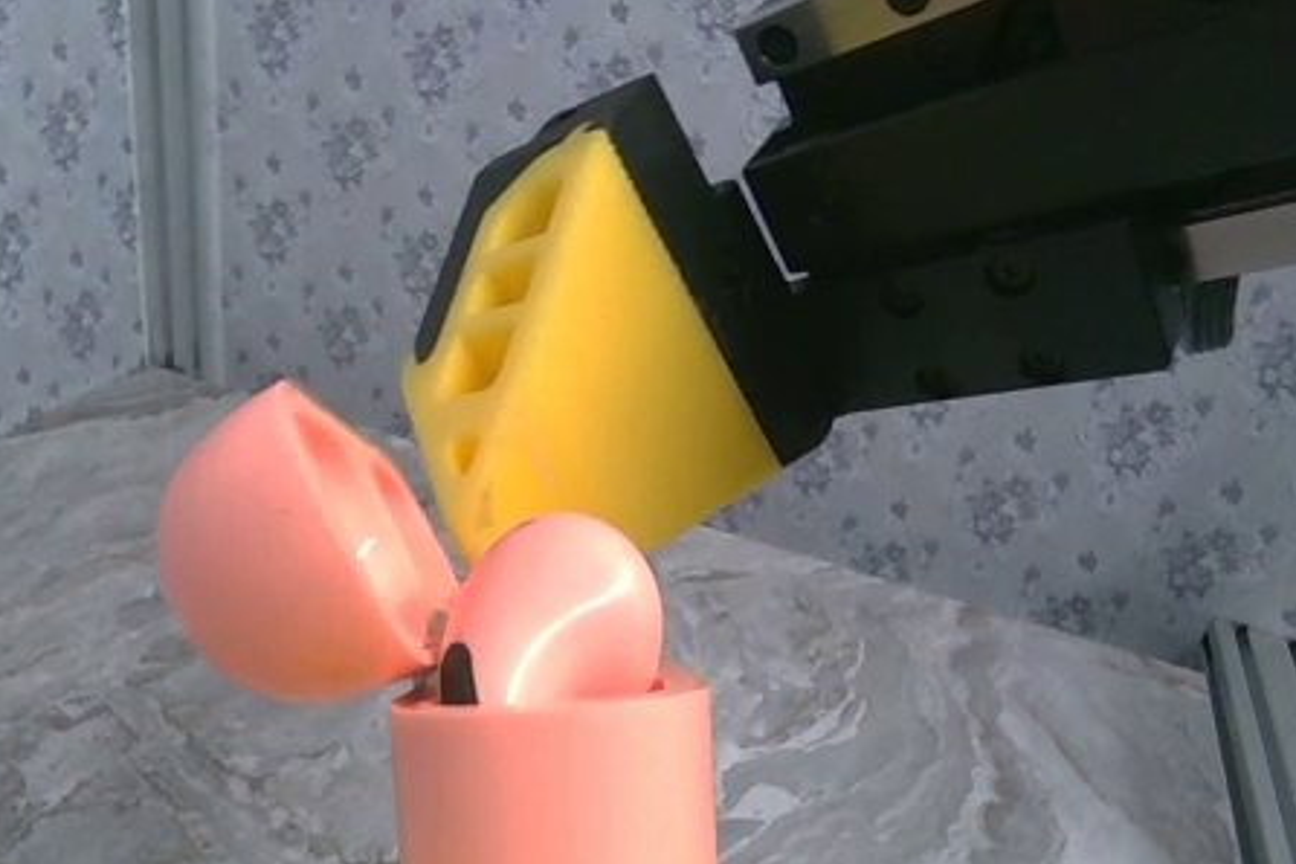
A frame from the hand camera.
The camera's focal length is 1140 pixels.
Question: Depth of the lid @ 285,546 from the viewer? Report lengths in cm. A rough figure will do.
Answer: Estimated at 7 centimetres.

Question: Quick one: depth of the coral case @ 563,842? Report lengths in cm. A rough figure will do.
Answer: Depth: 7 centimetres.

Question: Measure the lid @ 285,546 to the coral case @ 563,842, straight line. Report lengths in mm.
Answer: Around 24 millimetres, point to point.

